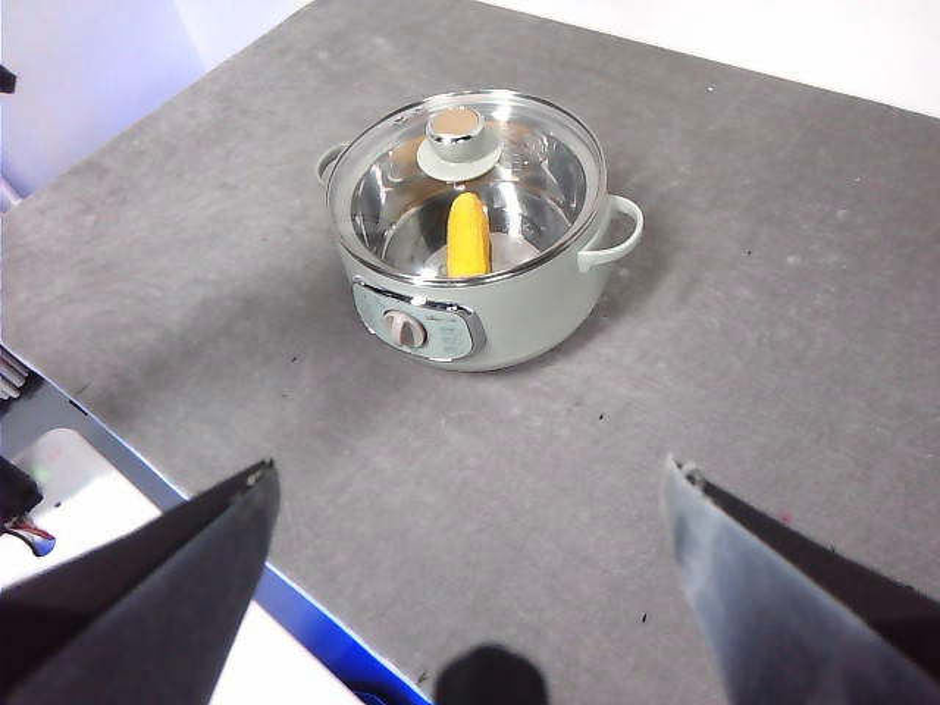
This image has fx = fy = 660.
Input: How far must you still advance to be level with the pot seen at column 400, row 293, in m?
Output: 0.381 m
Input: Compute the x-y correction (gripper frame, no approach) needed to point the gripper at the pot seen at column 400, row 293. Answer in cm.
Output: 6.2 cm to the left, then 7.2 cm down
